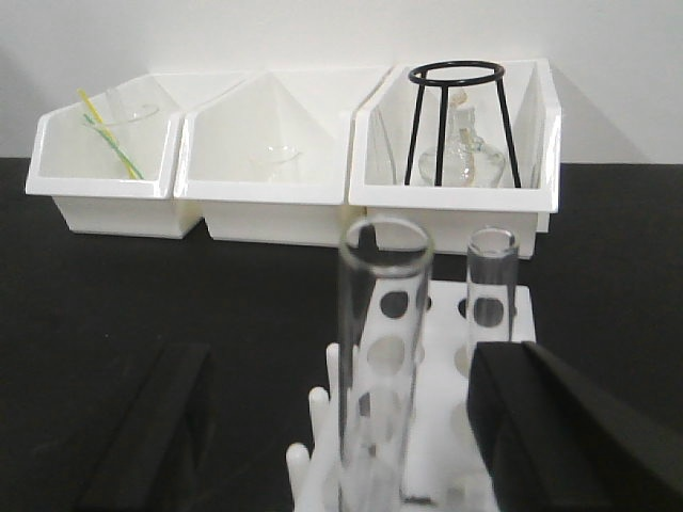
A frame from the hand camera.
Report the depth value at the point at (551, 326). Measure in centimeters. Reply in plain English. The z-distance from the camera to the point at (551, 326) is 35.2 cm.
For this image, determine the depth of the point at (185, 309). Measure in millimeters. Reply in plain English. The point at (185, 309) has a depth from the camera of 405 mm.
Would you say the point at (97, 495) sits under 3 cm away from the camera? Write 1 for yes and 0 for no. 0
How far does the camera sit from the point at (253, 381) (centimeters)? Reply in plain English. The z-distance from the camera to the point at (253, 381) is 33.0 cm.
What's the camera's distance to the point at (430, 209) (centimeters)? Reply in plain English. The z-distance from the camera to the point at (430, 209) is 40.0 cm.
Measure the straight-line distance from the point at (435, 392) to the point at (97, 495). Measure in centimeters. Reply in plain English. The estimated distance from the point at (97, 495) to the point at (435, 392) is 13.0 cm.
